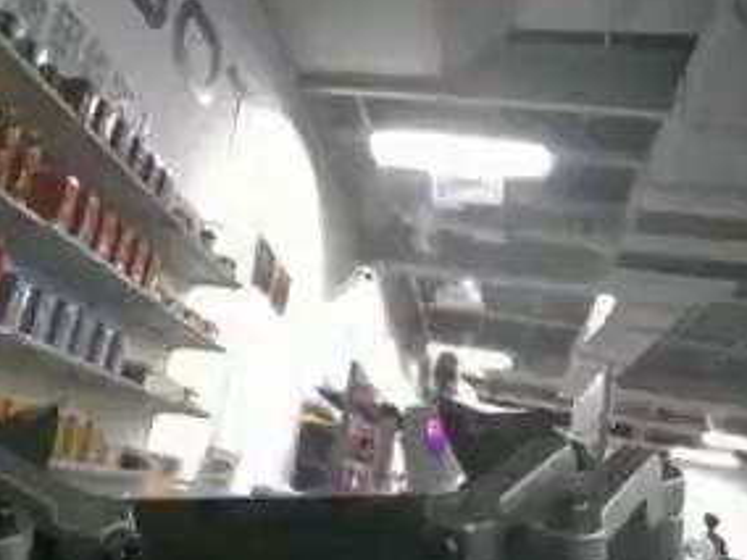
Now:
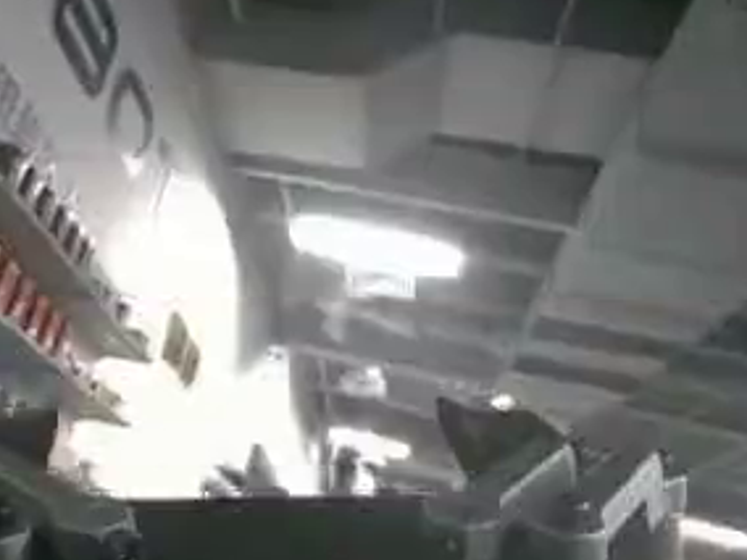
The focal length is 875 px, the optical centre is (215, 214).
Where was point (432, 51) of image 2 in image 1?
out of view
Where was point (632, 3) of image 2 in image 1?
out of view
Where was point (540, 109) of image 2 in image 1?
out of view
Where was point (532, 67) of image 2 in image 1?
out of view
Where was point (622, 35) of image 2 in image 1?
out of view
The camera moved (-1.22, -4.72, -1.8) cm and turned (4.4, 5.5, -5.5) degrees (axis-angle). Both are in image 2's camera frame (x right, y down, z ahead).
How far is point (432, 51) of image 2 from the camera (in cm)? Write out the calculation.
In image 1: out of view, so can't triangulate
Depth: about 458.5 cm
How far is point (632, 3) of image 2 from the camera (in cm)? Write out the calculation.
In image 1: out of view, so can't triangulate
Depth: about 421.3 cm
